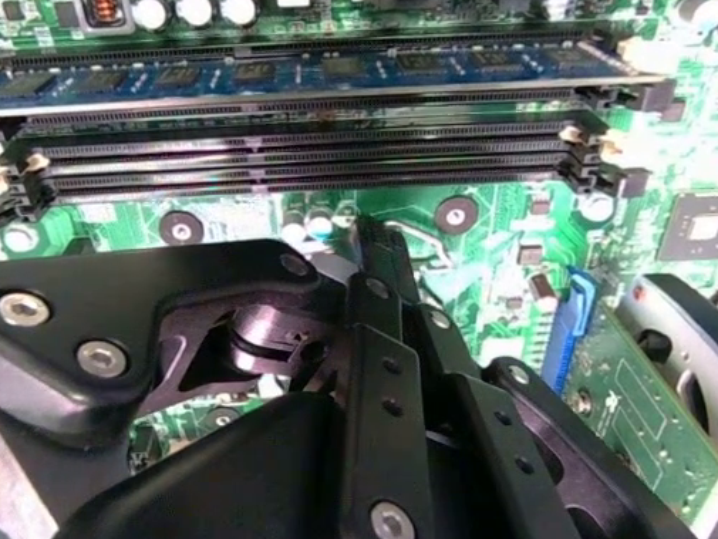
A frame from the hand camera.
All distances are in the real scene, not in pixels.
Judging from the image, how far is pixel (x=651, y=158) from pixel (x=84, y=344)?
143 millimetres
In this picture, how far from the camera is pixel (x=651, y=158)?
150 millimetres
I'd like the distance from the camera to pixel (x=84, y=344).
68 millimetres
From where the camera stands, is pixel (x=683, y=414) or pixel (x=405, y=390) closer?
pixel (x=405, y=390)
Give the depth of pixel (x=496, y=212) relative to the camera.
155 millimetres
How far is pixel (x=299, y=198) from where the picture was taken?
149 millimetres
How far is pixel (x=161, y=57) from where the picture was taken?
119 millimetres
